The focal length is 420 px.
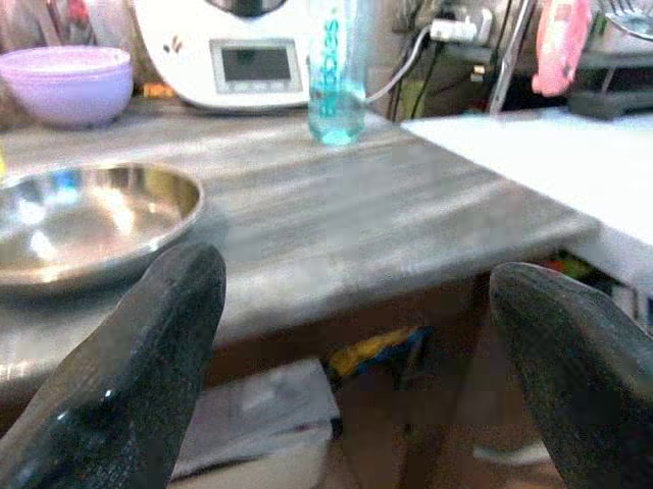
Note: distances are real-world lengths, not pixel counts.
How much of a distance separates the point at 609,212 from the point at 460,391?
23.4 centimetres

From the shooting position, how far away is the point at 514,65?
66.0cm

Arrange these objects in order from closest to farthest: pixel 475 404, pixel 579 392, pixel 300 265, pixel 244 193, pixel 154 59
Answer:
pixel 579 392 < pixel 300 265 < pixel 244 193 < pixel 475 404 < pixel 154 59

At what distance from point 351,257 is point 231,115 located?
399 mm

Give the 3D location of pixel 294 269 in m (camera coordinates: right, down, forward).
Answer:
(-0.025, 0.016, 0.276)

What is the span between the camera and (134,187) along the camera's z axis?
32.7 centimetres

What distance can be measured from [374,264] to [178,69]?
0.438 meters

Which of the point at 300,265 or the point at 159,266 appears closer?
the point at 159,266

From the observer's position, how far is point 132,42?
69.6 cm

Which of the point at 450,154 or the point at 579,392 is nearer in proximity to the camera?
the point at 579,392

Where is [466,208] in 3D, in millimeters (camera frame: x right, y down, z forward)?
(118, -32, 363)

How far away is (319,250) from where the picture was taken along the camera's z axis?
0.974ft

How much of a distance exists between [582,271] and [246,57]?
49.8cm

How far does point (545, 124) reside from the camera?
0.624 metres

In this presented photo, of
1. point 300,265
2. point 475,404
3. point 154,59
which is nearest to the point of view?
point 300,265

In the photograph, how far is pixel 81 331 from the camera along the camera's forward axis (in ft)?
0.733

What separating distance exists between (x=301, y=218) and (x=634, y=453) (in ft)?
0.954

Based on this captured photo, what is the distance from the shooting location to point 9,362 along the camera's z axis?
8.08 inches

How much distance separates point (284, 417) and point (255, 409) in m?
0.051

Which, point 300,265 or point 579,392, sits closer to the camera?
point 579,392

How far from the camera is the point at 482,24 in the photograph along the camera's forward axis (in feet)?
2.334

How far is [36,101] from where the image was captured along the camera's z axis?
1.561ft

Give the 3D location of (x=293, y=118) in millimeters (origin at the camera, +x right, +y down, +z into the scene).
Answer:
(-55, -181, 593)
